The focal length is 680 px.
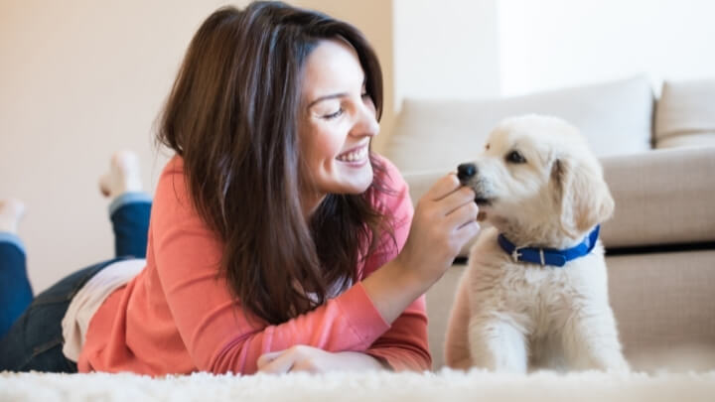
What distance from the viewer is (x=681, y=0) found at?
2828 millimetres

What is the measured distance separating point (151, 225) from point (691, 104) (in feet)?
6.10

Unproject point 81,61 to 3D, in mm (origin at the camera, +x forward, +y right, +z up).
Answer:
(3469, -1406, 714)

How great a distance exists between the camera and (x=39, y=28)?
3.48 m

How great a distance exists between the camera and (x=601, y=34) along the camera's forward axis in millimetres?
3016

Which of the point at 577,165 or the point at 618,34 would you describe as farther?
the point at 618,34

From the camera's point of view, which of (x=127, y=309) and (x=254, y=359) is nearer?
(x=254, y=359)

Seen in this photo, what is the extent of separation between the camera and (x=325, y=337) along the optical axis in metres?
0.93

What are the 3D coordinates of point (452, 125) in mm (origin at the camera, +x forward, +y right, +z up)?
(2496, 348, 277)

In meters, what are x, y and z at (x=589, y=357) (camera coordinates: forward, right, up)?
(1.05, 0.36, -0.24)

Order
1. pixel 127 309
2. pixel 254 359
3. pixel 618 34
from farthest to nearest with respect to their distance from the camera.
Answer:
pixel 618 34 → pixel 127 309 → pixel 254 359

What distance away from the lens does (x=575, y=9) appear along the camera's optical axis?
10.1 feet

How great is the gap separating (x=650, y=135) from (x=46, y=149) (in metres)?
2.83

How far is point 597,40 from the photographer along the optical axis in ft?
9.93

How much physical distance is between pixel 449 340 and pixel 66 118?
2.83m

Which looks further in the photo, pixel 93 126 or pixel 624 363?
pixel 93 126

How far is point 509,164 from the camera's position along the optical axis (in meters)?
1.19

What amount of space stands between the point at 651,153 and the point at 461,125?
95cm

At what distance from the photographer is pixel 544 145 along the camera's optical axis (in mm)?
1163

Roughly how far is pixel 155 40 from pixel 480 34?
63.5 inches

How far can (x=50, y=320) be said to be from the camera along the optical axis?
60.3 inches

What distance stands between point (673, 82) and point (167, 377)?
89.3 inches

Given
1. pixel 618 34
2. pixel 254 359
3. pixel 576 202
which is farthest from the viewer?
pixel 618 34
